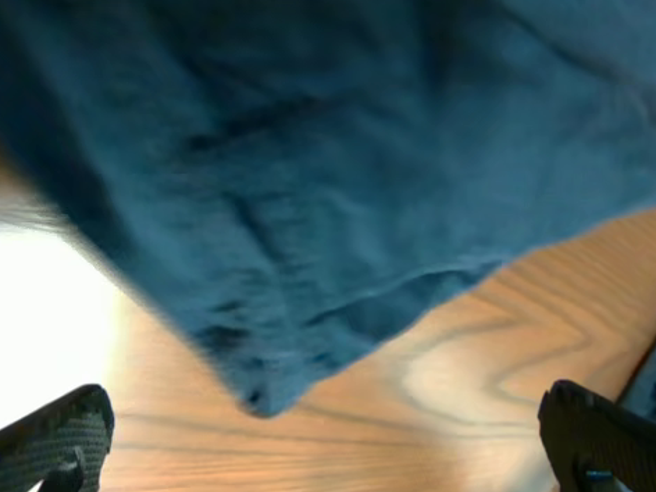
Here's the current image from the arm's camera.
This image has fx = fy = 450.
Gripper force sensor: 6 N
1. Depth reading at the point at (x=298, y=232)? In millimeters, please.
Around 153 mm.
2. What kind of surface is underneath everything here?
It is a light brown surface with a wood-grain pattern.
3. how far between the spot at (x=10, y=363) and the spot at (x=546, y=96)
In millimeters, please.
I'd say 213 mm.
4. So how far away from us is the spot at (x=464, y=288) in this picture? In millimeters, please.
Approximately 220 mm.
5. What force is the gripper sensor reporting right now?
6 N
6. Say how far the spot at (x=356, y=380) is from the point at (x=298, y=232). In millimeters, please.
roughly 91 mm
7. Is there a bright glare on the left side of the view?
Yes, there is a bright white glare on the left.
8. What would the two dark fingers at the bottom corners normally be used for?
They are gripper fingers, used for grasping and holding objects.
